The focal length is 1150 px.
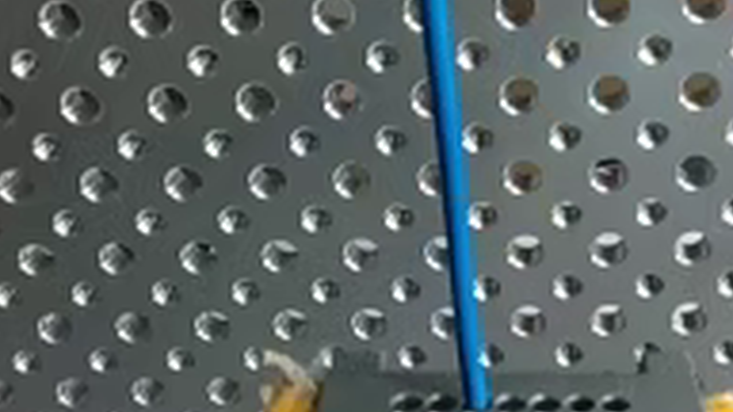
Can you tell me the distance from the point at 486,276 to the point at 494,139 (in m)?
0.04

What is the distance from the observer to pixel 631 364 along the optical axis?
0.896 feet

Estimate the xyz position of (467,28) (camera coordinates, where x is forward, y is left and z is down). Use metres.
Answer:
(0.242, -0.021, -0.037)

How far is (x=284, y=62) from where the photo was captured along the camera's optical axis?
0.25 metres

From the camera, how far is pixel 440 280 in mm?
271

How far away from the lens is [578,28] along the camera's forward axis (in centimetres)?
23.9

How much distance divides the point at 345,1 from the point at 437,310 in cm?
7.6

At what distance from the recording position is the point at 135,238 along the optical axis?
0.28 m

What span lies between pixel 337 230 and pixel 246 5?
2.13 inches

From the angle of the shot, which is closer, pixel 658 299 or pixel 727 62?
pixel 727 62

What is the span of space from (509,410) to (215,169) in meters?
0.16

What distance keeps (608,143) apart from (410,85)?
45 millimetres

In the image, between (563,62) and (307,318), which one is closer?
(563,62)

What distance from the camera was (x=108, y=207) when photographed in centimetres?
27.5

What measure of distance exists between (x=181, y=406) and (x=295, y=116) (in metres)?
0.09

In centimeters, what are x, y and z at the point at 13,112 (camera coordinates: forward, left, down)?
(26.9, 7.8, -2.1)

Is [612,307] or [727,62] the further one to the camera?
[612,307]

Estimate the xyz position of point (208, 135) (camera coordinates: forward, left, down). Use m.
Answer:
(0.263, 0.035, -0.016)

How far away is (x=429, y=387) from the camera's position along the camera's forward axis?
122mm

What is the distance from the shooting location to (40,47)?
0.26m

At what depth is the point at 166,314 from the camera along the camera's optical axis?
11.26 inches
